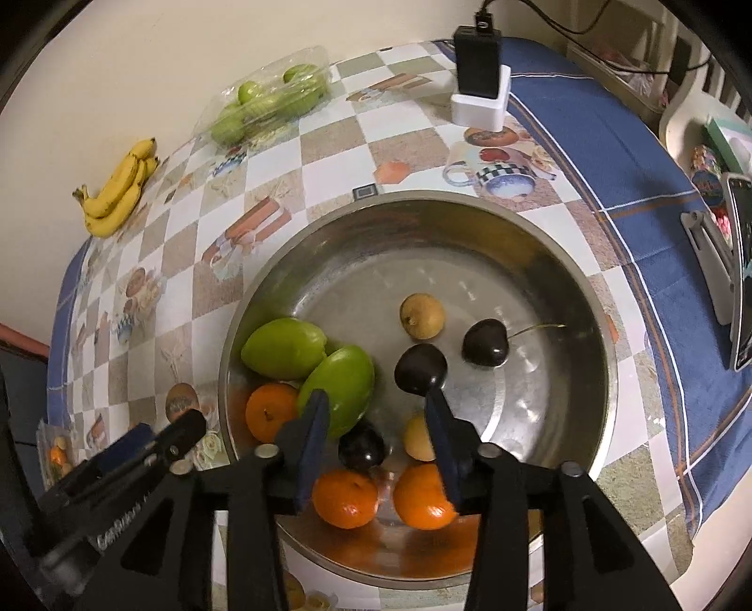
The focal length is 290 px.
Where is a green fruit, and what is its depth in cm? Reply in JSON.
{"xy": [285, 348], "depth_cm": 16.3}
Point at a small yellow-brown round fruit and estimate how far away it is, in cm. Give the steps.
Position in the image: (421, 312)
Opposite edges: (422, 293), (422, 339)
Size in the image = 339 − 293 = 46 px
True size ≈ 2.6 cm
Distance = focal length × true size ÷ size in the image = 290 × 2.6 ÷ 46 = 16.4 cm
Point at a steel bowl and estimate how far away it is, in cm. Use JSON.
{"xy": [346, 274], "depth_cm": 19.7}
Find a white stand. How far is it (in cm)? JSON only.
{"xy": [471, 111], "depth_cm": 19.8}
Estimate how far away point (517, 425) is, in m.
0.147
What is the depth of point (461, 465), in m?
0.071
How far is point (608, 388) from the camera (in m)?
0.111
